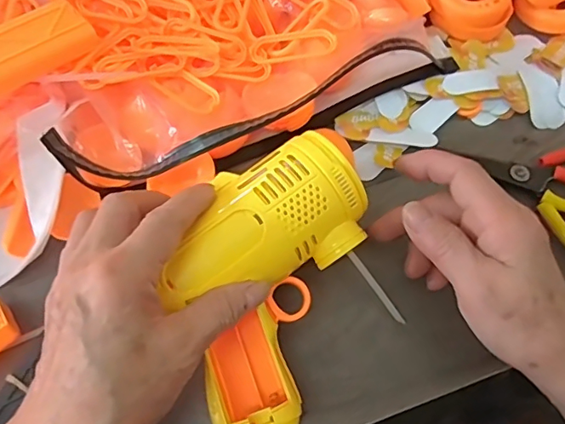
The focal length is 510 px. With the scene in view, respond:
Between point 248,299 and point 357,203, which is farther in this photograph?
point 357,203

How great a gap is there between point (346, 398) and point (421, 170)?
13.4cm

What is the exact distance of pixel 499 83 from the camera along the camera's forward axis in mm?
347

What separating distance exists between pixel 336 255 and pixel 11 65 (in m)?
0.20

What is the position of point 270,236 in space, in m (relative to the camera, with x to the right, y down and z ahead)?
(-0.006, 0.012, 0.252)

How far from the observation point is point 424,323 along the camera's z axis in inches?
11.54

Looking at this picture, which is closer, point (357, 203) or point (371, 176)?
point (357, 203)

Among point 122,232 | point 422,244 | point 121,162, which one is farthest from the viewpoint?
point 121,162

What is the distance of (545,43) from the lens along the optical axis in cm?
37.7

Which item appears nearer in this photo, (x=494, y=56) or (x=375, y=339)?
(x=375, y=339)

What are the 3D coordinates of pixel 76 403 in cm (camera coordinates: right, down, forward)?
(-7.7, 7.1, 18.9)

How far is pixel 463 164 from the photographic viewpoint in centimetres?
26.0

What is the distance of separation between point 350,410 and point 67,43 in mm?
263

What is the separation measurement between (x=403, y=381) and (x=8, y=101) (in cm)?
27.5

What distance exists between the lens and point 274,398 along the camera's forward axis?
266 millimetres

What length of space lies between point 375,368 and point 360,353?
0.01m

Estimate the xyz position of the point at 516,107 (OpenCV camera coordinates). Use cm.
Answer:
(16.0, -7.1, 34.7)

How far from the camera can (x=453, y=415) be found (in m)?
0.41

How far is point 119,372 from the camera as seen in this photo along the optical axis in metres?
0.19

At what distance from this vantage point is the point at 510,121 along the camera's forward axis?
0.35 meters

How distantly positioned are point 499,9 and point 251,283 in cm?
27.1

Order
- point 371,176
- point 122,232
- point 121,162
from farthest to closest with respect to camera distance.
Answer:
point 371,176, point 121,162, point 122,232

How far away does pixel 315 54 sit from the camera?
0.33 meters
